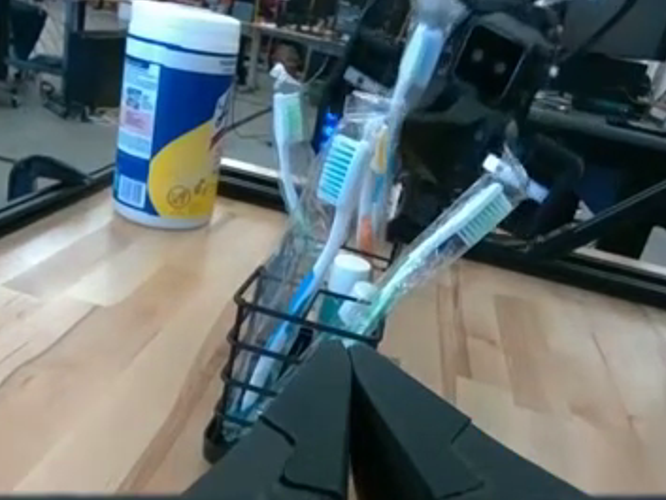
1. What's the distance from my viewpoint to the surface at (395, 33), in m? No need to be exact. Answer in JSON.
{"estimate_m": 0.44}
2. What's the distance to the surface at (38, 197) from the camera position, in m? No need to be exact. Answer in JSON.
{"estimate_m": 0.61}
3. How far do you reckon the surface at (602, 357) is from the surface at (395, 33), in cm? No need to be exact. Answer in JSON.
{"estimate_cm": 36}
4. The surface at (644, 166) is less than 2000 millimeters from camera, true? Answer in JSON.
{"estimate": true}
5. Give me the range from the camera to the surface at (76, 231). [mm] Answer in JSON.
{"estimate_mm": 585}
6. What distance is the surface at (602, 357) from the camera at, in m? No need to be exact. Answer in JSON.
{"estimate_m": 0.58}
